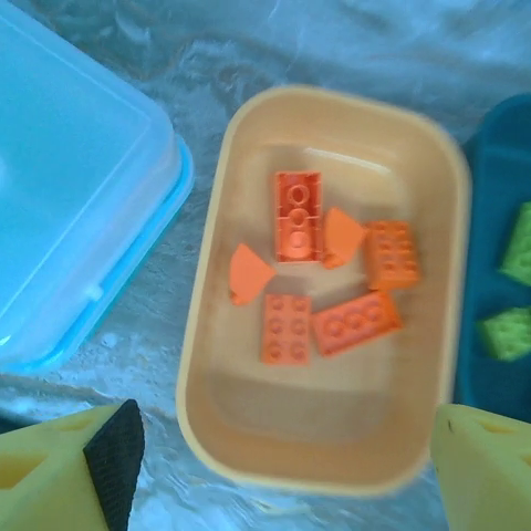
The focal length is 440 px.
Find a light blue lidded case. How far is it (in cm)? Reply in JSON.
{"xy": [19, 232], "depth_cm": 18.3}
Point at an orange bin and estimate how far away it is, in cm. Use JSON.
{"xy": [208, 366], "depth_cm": 30.6}
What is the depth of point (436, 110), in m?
0.368
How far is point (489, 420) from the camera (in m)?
0.080
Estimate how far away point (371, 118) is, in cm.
29.5
